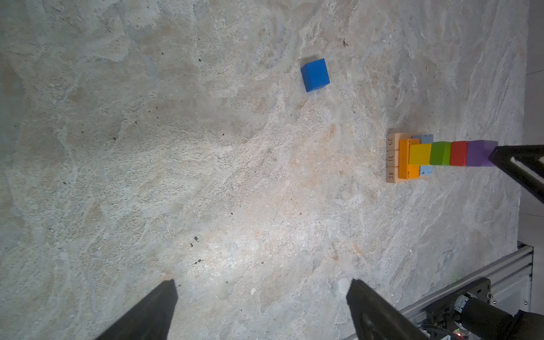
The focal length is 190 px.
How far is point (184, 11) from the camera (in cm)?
20.6
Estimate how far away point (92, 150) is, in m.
0.188
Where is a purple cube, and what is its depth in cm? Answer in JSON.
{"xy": [478, 148], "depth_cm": 25.1}
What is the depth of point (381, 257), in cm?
33.2
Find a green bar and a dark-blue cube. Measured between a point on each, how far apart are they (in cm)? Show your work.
Green bar: pixel (441, 149), depth ~ 26.3 cm
Dark-blue cube: pixel (314, 70), depth ~ 24.7 cm
Gap across the image ~ 20.3 cm
Depth gap = 26.3 - 24.7 = 1.6 cm
Distance = sqrt(gap across the image**2 + depth gap**2) = sqrt(20.3**2 + 1.6**2) = 20.4 cm
